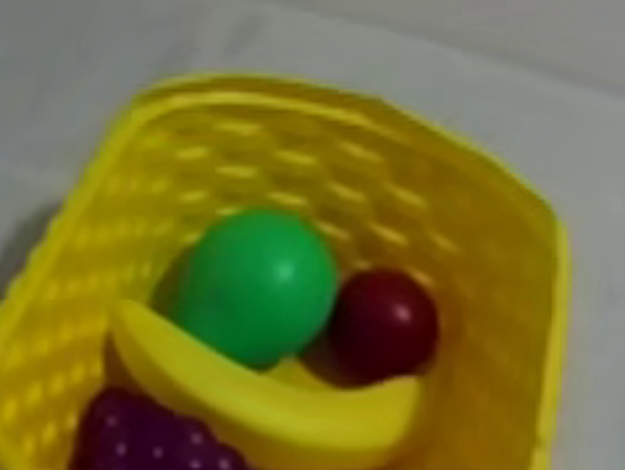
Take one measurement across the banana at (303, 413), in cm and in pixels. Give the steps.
Actual span ≈ 11.8 cm
Endpoints: (126, 366), (400, 440)
Apparent span = √((400 - 126)² + (440 - 366)²) = 284 px
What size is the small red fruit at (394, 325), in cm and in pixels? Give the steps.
Actual span ≈ 4.8 cm
Endpoints: (329, 325), (437, 325)
Apparent span = 437 - 329 = 108 px
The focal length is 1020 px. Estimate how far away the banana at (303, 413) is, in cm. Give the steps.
Depth = focal length × actual span / apparent span = 1020 × 11.8 / 284 = 42.4 cm
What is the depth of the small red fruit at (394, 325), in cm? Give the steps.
Depth = focal length × actual span / apparent span = 1020 × 4.8 / 108 = 45.3 cm
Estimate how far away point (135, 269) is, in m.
0.442
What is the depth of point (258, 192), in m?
0.464
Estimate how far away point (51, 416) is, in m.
0.392
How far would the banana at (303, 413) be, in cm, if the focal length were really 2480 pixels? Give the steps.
Depth = focal length × actual span / apparent span = 2480 × 11.8 / 284 = 103.0 cm
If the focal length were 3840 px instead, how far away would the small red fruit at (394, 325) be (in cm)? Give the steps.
Depth = focal length × actual span / apparent span = 3840 × 4.8 / 108 = 170.7 cm
